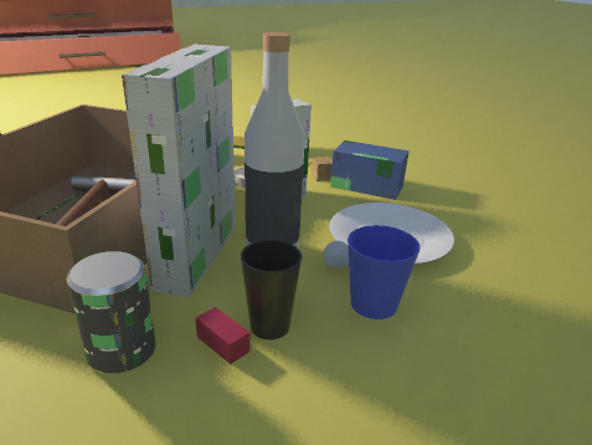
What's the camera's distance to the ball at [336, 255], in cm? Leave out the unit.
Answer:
67.1
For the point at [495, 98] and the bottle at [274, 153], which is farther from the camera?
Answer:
point at [495, 98]
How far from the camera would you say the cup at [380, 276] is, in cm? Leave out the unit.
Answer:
56.1
